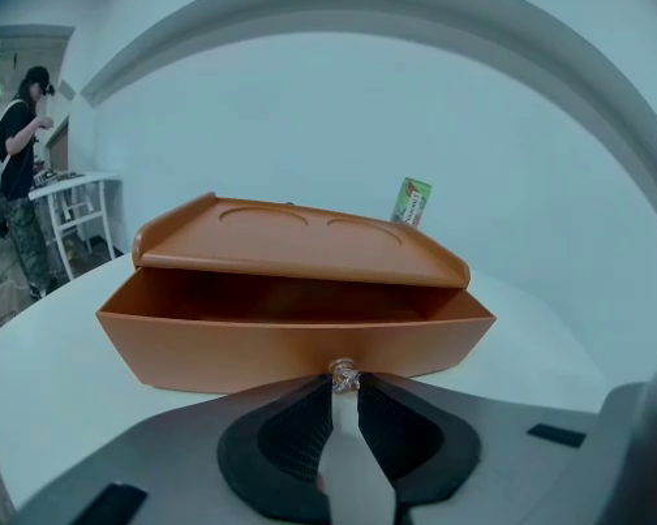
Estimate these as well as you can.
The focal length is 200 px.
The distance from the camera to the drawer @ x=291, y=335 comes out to 100 mm.
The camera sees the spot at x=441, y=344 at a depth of 123 mm.
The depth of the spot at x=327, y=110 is 489 mm.
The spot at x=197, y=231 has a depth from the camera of 139 mm.
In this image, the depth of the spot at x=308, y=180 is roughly 589 mm.
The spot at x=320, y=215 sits 206 mm from the camera.
